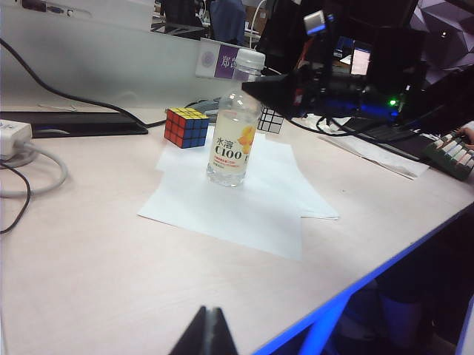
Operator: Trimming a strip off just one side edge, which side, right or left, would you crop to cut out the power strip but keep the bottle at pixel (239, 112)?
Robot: Left
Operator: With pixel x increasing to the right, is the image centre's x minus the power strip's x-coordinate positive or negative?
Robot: Positive
